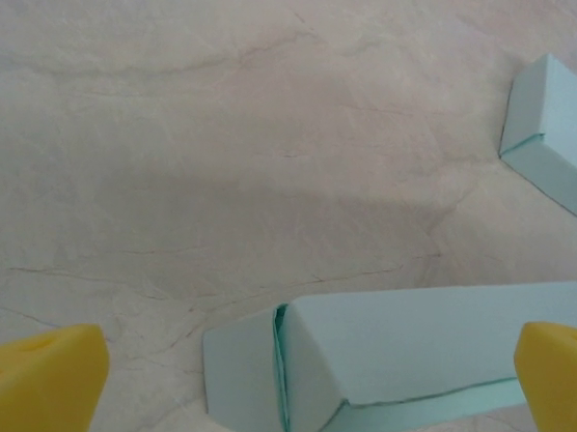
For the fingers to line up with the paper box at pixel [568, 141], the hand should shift 8in to the right.
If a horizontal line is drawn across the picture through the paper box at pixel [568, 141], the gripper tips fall below it.
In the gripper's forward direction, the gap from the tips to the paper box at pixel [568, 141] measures 10in.
